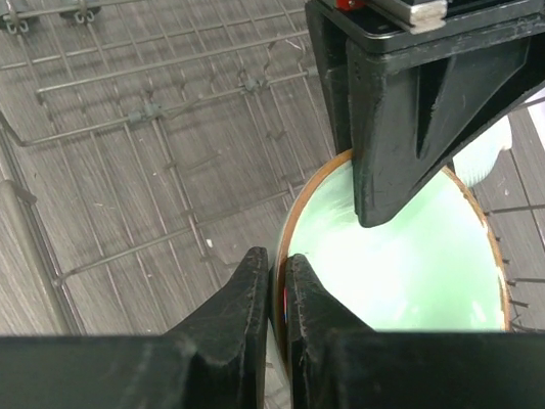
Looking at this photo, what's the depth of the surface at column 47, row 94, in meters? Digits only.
0.397
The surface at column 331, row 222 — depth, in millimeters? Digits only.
186
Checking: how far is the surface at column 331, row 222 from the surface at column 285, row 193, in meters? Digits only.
0.284
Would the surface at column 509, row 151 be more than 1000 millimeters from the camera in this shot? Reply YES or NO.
NO
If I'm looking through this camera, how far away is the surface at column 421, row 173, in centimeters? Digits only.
16.3
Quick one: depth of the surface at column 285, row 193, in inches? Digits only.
18.5
